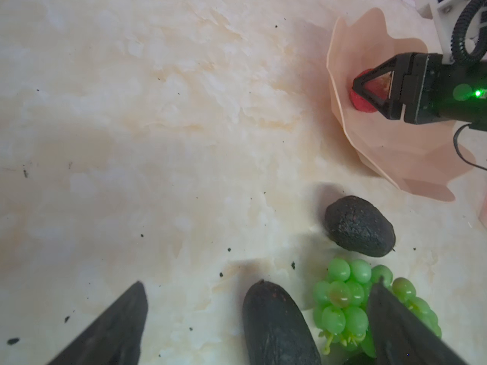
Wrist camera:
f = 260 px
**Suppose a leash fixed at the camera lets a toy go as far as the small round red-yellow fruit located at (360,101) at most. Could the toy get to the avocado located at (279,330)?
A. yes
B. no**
A. yes

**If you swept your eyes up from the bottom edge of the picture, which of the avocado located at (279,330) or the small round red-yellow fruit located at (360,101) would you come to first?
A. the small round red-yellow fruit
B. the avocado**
B. the avocado

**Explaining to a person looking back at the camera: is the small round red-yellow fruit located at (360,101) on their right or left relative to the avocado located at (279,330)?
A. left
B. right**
A. left

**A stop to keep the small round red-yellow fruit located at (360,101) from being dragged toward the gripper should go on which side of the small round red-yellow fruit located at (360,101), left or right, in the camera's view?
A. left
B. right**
A. left

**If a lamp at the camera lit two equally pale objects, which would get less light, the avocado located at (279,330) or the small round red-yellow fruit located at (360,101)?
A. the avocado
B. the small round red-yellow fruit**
B. the small round red-yellow fruit

